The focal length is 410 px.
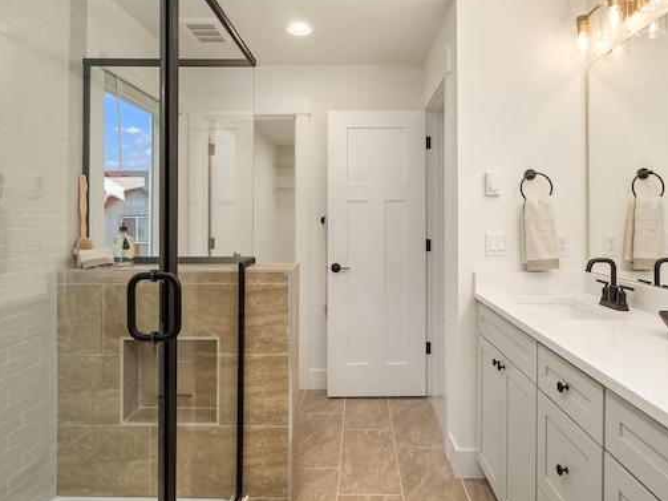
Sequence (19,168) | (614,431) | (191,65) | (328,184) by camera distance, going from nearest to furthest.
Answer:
1. (614,431)
2. (19,168)
3. (191,65)
4. (328,184)

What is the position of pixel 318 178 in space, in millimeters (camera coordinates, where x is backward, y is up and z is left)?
(-3192, 558, 116)

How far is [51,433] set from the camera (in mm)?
1330

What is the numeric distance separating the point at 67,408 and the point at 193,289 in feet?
1.72

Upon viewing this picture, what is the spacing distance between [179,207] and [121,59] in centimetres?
46

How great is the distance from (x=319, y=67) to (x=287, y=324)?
2234 mm

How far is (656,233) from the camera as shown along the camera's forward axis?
165 cm

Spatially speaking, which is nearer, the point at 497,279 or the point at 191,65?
the point at 191,65

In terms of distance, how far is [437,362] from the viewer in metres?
2.99

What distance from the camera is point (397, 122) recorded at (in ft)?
9.86

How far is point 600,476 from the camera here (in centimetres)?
98

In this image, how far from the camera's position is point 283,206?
4983mm

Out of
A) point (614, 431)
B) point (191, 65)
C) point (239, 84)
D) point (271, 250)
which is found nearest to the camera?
point (614, 431)

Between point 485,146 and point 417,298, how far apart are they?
4.28 feet

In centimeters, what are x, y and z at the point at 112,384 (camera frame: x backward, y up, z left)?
(-133, -43, 70)

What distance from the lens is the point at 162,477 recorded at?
1223mm

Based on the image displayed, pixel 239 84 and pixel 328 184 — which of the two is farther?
pixel 328 184

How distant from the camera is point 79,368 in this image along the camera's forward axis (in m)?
1.34

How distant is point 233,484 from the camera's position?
1712 millimetres

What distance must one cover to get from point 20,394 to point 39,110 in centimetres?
82

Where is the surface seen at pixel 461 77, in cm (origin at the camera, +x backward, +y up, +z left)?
(-210, 90, -67)

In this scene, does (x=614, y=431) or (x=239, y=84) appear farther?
(x=239, y=84)

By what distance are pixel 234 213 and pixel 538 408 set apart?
1405mm
